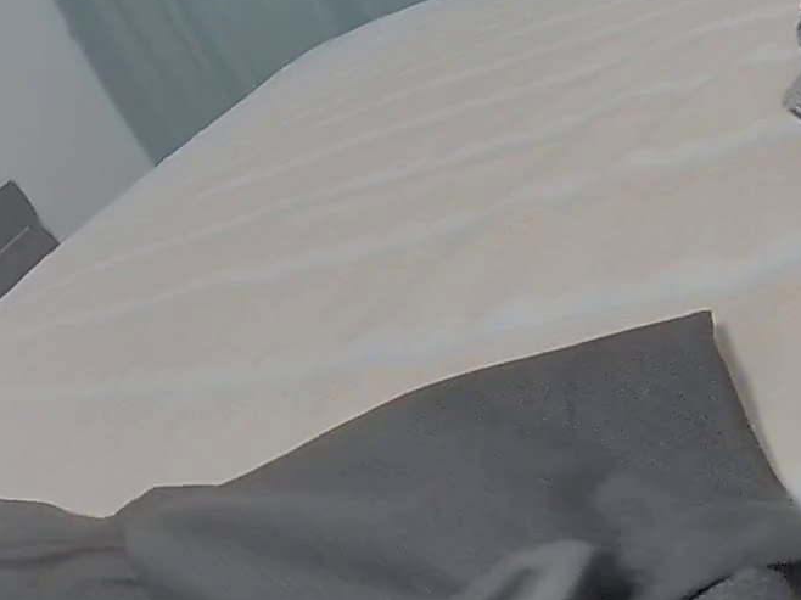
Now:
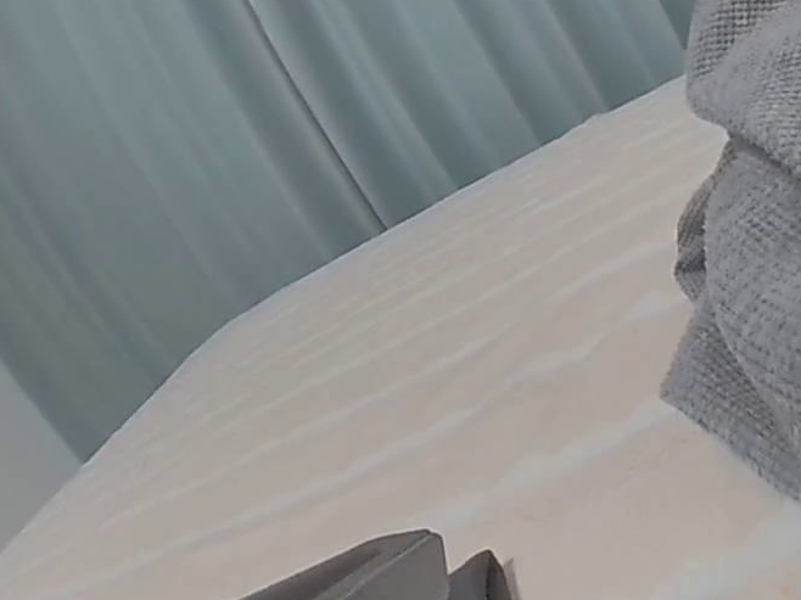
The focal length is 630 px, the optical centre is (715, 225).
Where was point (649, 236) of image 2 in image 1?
[771, 3]
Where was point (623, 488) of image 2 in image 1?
[725, 180]
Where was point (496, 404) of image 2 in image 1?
[607, 112]
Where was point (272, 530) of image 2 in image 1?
[374, 195]
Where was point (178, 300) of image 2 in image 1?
[272, 19]
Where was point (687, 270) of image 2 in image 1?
out of view
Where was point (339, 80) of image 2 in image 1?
out of view
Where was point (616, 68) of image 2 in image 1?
out of view
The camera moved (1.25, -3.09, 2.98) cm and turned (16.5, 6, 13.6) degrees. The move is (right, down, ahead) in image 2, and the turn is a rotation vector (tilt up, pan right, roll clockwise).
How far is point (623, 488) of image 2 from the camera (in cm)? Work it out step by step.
Match in image 1: (725, 180)
Lens distortion: too large to triangulate
Depth: about 18.0 cm
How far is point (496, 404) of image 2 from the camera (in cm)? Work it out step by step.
Match in image 1: (607, 112)
Lens distortion: too large to triangulate
Depth: about 26.5 cm
